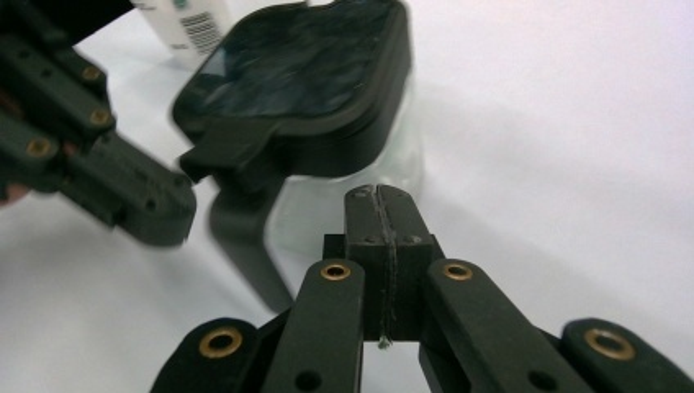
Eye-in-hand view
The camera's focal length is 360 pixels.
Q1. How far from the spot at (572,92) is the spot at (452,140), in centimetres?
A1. ~7.1 cm

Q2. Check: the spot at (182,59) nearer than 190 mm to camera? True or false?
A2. false

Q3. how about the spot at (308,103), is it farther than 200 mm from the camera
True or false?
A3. false

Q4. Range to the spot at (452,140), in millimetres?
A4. ~194 mm

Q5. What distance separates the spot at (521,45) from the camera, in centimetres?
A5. ~22.7 cm

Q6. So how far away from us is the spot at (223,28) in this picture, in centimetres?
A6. ~28.5 cm

